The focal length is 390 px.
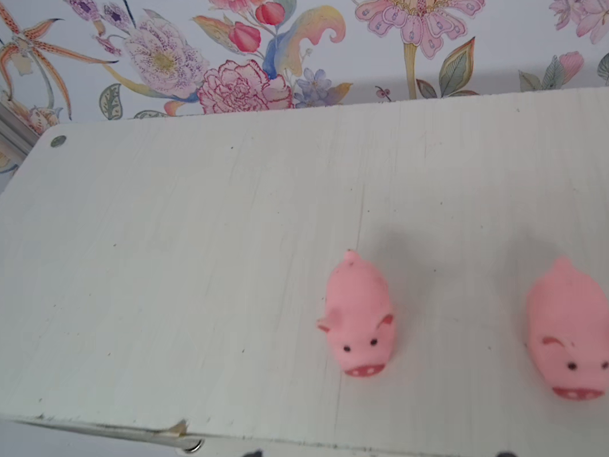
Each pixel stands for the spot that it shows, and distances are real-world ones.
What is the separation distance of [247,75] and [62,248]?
0.40 metres

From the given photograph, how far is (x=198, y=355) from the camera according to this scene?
19.8 cm

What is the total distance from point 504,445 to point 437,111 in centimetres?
18.3

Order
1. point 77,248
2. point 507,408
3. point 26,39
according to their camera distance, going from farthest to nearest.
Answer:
point 26,39 → point 77,248 → point 507,408

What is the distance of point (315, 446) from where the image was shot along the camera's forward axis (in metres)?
0.16

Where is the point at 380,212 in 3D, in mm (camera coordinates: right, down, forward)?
(43, -8, 210)

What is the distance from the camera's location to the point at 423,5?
1.480 feet

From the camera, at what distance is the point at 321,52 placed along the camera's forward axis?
538mm

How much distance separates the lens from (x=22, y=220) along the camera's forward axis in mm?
297

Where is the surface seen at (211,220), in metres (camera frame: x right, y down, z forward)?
(-0.053, -0.004, 0.246)

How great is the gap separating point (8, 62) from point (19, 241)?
53.7 cm

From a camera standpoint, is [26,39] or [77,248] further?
[26,39]

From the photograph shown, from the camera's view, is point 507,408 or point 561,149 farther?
point 561,149

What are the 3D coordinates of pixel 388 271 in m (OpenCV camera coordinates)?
(0.044, 0.020, 0.189)

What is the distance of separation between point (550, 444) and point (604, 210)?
0.363 feet

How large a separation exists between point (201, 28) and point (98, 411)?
48.8cm

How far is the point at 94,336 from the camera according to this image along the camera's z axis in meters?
0.23

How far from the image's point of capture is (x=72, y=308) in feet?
0.79

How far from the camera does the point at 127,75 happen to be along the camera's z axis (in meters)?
0.66

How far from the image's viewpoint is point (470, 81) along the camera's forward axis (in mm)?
506

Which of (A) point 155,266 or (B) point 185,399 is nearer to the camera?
(B) point 185,399

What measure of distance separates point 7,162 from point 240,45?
52.1 centimetres

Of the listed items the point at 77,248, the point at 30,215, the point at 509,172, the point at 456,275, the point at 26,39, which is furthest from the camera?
the point at 26,39
